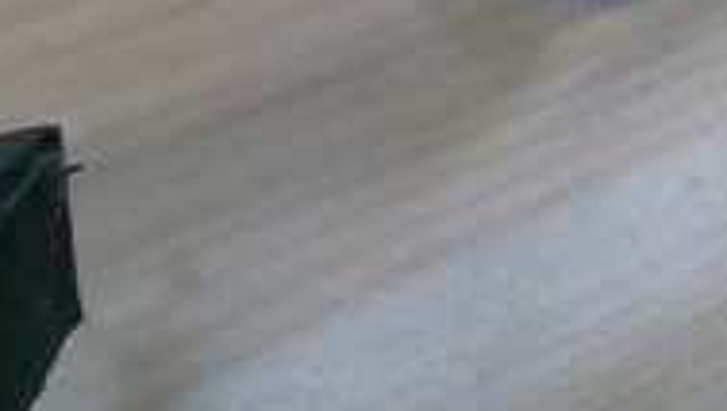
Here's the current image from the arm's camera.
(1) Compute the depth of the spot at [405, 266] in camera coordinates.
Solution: around 13.3 cm
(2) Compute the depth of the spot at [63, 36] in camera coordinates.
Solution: around 14.7 cm
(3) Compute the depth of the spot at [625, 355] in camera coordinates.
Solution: around 12.9 cm
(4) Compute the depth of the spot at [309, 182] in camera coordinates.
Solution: around 13.8 cm
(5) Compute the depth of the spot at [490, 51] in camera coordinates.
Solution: around 15.1 cm
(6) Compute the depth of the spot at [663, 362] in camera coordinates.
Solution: around 12.9 cm
